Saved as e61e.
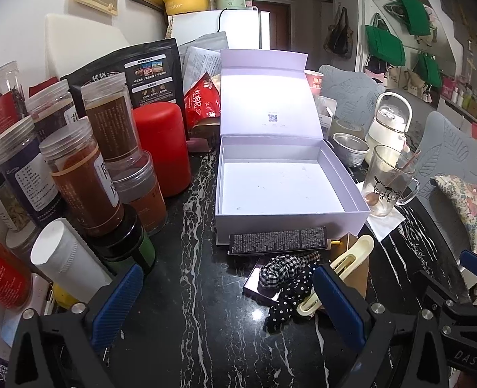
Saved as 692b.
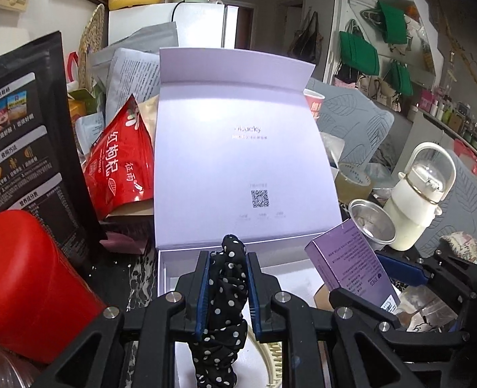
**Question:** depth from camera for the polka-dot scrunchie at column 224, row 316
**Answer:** 9.4 centimetres

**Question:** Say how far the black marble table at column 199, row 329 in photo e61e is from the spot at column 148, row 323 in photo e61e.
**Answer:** 6.2 centimetres

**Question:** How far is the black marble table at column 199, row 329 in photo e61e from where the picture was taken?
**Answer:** 19.0 centimetres

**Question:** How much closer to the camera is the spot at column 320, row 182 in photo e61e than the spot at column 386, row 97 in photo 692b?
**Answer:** 128.3 centimetres

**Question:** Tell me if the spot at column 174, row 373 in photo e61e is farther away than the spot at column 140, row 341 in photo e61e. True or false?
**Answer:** False

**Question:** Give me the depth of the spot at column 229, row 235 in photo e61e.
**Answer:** 26.8 centimetres

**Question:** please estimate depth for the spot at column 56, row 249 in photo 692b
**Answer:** 9.7 centimetres

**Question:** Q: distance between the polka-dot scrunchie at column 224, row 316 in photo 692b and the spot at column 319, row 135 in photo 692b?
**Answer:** 26.4 centimetres

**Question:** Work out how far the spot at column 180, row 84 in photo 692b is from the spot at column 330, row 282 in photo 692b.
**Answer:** 28.4 centimetres

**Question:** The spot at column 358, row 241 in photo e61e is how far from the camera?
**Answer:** 20.0 centimetres

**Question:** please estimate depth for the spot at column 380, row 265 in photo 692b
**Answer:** 12.9 centimetres

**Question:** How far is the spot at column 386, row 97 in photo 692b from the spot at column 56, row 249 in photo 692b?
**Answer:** 262.6 centimetres

